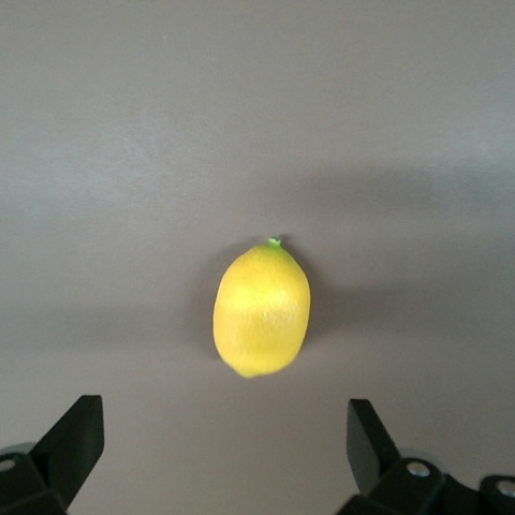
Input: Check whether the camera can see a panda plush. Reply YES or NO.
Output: NO
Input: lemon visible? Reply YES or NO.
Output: YES
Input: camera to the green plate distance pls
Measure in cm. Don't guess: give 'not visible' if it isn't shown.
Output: not visible
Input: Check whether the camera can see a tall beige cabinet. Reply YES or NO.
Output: NO
